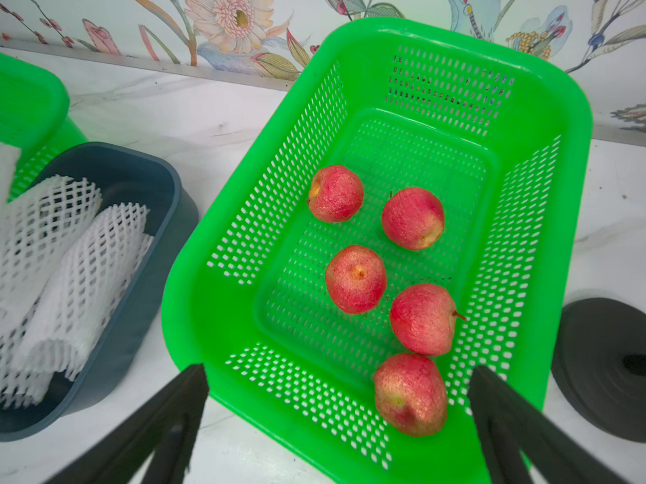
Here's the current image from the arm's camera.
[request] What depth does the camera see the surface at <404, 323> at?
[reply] approximately 23.0 centimeters
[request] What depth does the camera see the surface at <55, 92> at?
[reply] approximately 29.8 centimeters
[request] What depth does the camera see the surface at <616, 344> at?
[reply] approximately 23.6 centimeters
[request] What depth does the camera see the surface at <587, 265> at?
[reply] approximately 27.7 centimeters
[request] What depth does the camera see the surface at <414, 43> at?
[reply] approximately 28.6 centimeters
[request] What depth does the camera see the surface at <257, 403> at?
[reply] approximately 18.2 centimeters
